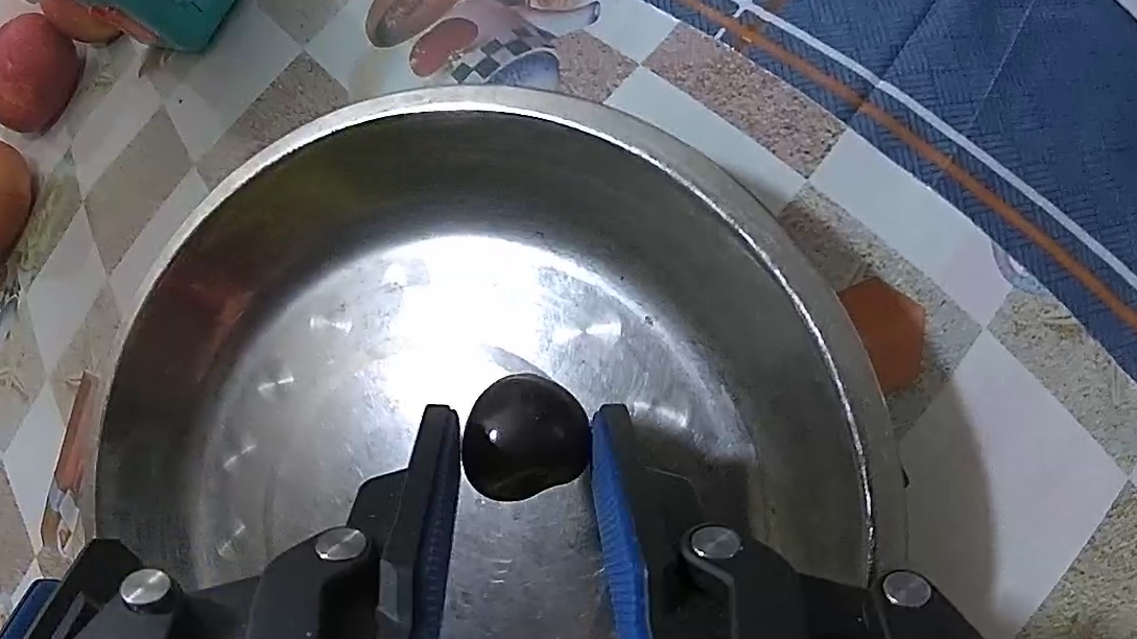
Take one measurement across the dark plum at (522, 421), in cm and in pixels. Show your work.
Physical span ≈ 2.5 cm
Endpoints: (518, 375), (531, 497)
Span in pixels = √((531 - 518)² + (497 - 375)²) = 123 px
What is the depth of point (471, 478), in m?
0.124
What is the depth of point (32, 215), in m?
0.294
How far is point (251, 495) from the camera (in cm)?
18.5
